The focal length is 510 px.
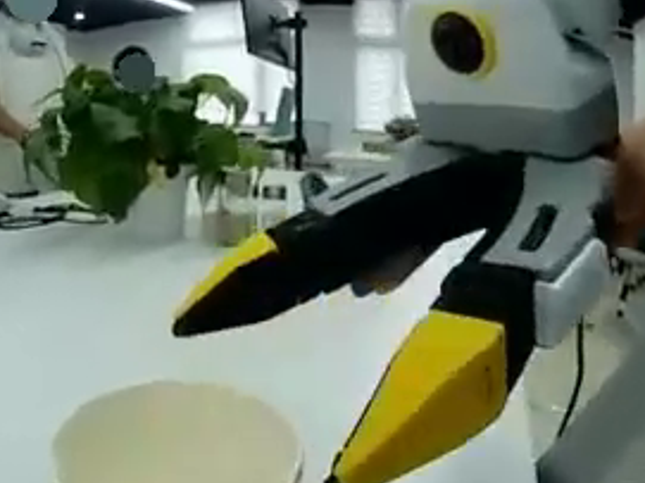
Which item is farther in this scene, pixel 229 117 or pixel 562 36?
pixel 229 117

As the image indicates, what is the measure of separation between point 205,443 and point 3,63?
1652mm

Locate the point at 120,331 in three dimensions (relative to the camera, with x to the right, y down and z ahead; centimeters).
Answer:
(-19.6, 8.6, 45.8)

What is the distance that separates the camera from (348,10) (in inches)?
211.67

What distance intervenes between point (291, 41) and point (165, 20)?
13.538ft

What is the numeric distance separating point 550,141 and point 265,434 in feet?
0.443

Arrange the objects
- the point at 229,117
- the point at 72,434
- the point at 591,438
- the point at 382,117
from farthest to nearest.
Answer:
the point at 382,117 → the point at 229,117 → the point at 591,438 → the point at 72,434

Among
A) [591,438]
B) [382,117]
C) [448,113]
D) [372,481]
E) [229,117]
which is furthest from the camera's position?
[382,117]

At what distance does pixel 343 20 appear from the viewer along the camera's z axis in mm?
5388

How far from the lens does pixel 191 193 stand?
3.189ft

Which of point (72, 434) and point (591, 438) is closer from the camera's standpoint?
point (72, 434)

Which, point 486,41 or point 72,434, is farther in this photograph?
point 486,41

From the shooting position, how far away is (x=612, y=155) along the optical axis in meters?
0.173

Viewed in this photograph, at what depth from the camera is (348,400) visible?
1.242 ft

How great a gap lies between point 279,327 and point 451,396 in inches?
16.17

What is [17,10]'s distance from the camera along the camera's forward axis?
1.338 m

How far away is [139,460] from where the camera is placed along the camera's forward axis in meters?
0.129

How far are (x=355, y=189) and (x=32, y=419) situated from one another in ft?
0.909

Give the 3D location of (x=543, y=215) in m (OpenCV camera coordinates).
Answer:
(0.068, -0.010, 0.143)

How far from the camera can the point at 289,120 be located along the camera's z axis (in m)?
2.340

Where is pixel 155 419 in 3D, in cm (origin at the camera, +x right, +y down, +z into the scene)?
(-5.1, 5.5, 14.3)

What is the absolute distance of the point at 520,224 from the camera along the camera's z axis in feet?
0.472

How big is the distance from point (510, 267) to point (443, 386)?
42mm
